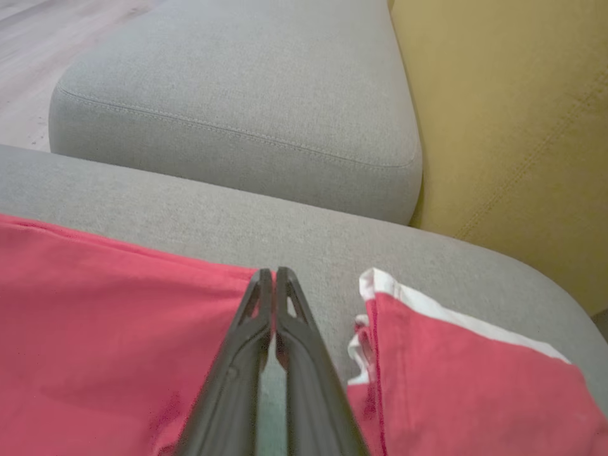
Looking at this photo, what's the depth of the spot at (413, 182) in mm? Leave out the unit.
Answer: 463
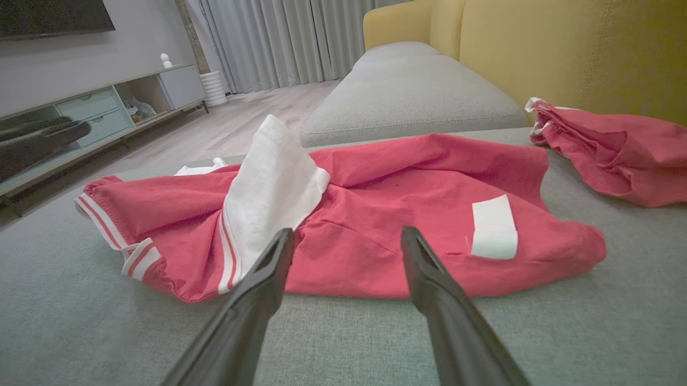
Looking at this photo, what's the depth of the low cabinet @ (96, 106) in mm? Leave out the unit.
Answer: 1773
